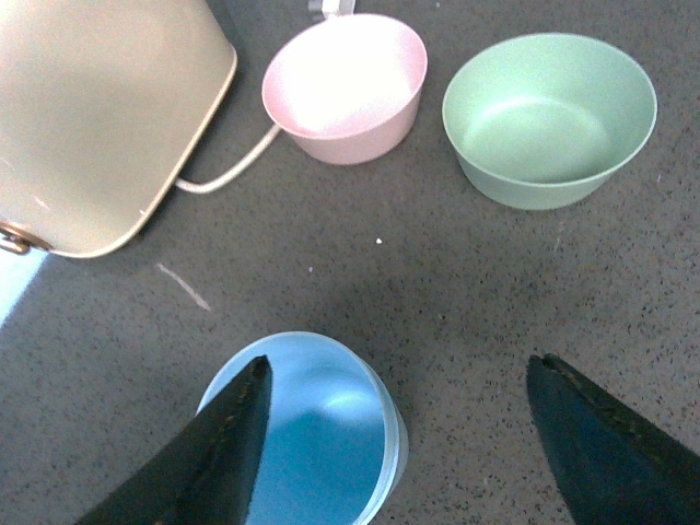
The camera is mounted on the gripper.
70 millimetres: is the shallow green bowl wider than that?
Yes

